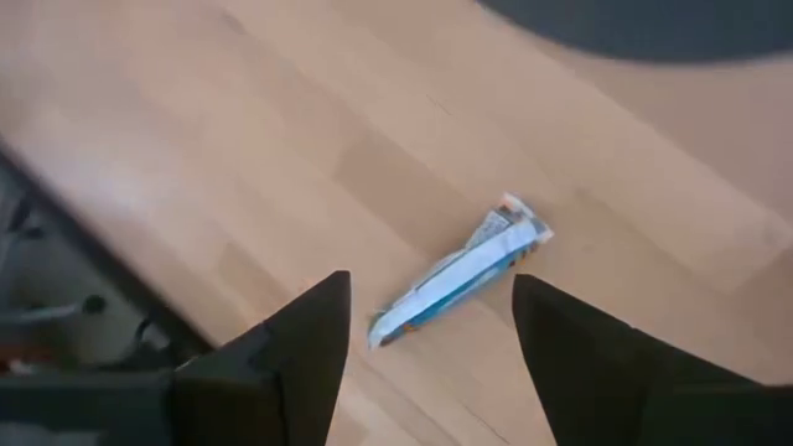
<question>In the direction the gripper is pointing, how far off is the single granola bar? Use mm.</question>
<answer>127</answer>
<question>Left/right offset of the single granola bar with respect to the end effector? Use mm. Use signs: + is right.</question>
<answer>29</answer>
